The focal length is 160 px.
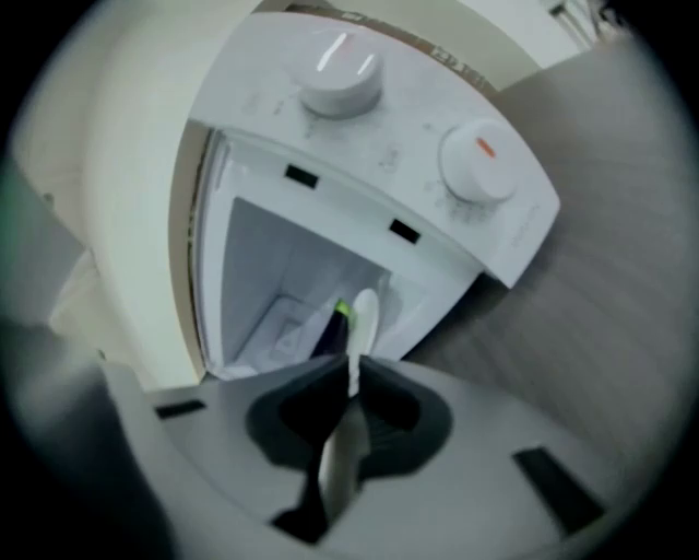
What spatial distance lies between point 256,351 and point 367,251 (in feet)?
0.981

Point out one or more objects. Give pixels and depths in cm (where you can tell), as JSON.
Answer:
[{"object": "microwave", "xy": [414, 142], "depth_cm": 5.8}, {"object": "eggplant", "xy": [330, 329]}, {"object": "thin white strip", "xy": [359, 329]}]

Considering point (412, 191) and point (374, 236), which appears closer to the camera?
point (412, 191)

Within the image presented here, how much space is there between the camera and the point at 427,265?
12.0cm

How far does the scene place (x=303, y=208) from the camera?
10.3 centimetres

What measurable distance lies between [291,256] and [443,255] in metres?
0.364

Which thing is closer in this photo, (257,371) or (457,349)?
(457,349)

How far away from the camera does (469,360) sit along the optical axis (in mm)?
112

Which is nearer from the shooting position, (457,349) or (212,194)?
(212,194)

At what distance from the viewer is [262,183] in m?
0.094

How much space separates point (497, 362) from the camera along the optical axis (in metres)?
0.089

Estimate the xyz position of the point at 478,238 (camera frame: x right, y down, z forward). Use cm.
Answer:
(7.2, -2.2, 7.9)

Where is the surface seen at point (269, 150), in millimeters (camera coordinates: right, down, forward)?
(-54, -82, 83)

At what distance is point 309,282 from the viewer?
1.440 feet

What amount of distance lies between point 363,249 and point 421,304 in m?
0.072

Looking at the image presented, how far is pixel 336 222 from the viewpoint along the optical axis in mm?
108

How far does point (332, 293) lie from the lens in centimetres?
45.3

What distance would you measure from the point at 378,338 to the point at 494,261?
135mm
